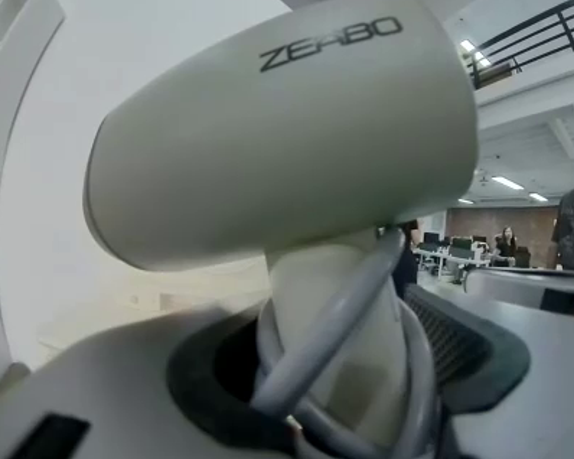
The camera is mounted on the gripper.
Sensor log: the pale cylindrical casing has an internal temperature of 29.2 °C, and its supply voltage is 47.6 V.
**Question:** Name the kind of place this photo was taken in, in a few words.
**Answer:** A large indoor office or lab

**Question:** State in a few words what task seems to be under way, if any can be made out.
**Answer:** No clear task visible

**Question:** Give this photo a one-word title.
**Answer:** Machinery

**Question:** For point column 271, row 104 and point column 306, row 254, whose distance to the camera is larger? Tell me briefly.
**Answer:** Point column 306, row 254 is more distant.

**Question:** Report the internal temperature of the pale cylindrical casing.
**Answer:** The internal temperature of the pale cylindrical casing is 29.2 °C.

